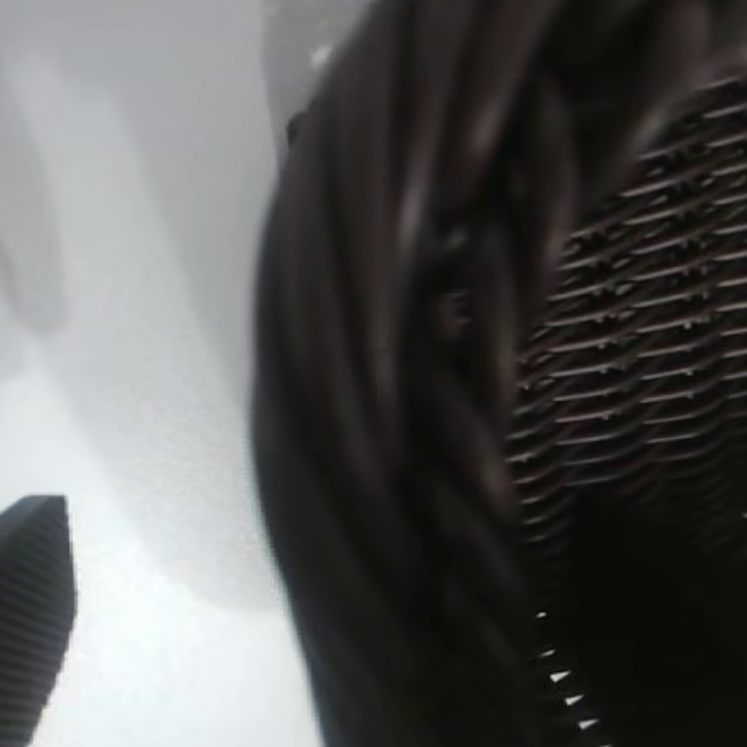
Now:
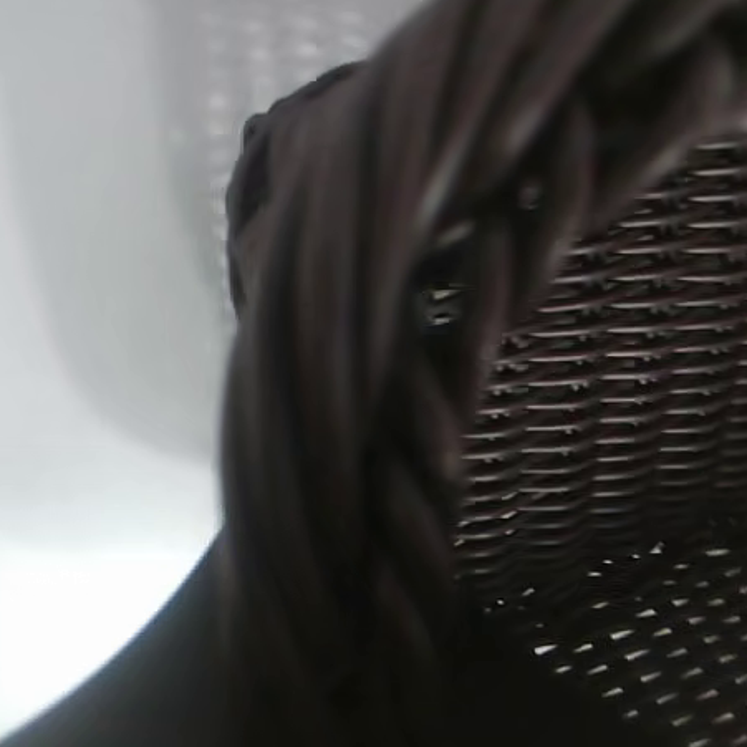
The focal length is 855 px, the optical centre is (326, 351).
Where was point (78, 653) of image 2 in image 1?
[136, 638]
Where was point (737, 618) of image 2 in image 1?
out of view
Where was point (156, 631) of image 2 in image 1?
on the gripper
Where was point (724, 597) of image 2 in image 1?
out of view
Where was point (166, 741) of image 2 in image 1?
on the gripper
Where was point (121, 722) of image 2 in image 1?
on the gripper
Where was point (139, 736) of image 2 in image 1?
on the gripper
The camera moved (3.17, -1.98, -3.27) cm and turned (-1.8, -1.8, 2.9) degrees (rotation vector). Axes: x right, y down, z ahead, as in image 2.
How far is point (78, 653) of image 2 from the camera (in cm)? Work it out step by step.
Match in image 1: (136, 638)
Lens distortion: small
Corrected for the turn = (136, 638) rotated by (1.8, 1.8, -2.9) degrees = (180, 615)
Shift in x = 180 - 78 = 102 px
Pixels from centre = 180 - 326 = -146 px
Depth = (focal length × move right - pixels from centre × move ahead) / shift = (855 × 3.17 - (-146) × (-3.27)) / 102 = (2710.35 - 477.42) / 102 = 2232.93 / 102 = 21.9 cm
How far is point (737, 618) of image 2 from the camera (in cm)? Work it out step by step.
Match in image 1: out of view, so can't triangulate
Depth by eye ≈ 23.1 cm
